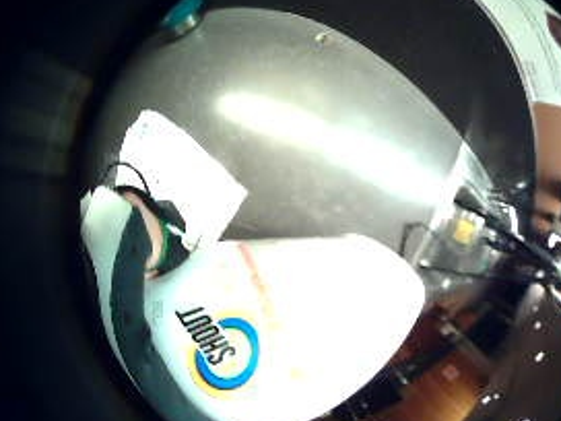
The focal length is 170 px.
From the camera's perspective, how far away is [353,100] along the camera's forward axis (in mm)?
211

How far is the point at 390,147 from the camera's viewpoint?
23.0 cm

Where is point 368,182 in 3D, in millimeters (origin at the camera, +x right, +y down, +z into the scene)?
(144, -48, 253)

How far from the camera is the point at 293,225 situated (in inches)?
11.20

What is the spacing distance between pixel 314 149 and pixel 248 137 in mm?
103

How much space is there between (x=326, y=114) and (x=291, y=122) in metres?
0.055

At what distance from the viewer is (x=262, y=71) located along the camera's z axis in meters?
0.213

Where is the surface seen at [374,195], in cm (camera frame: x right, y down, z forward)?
(16.1, -2.7, 26.0)

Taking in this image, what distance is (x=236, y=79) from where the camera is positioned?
22.0 centimetres

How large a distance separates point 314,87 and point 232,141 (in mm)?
148

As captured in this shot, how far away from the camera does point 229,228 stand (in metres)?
0.291

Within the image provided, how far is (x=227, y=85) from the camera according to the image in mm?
223

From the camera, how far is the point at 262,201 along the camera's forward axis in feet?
0.898

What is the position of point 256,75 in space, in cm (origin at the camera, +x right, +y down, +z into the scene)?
(-6.0, -20.6, 21.6)

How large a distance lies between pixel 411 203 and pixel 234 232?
343 mm

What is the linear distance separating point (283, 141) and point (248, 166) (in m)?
0.064

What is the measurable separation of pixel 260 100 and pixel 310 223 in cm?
21.5

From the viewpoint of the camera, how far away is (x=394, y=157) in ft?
0.772
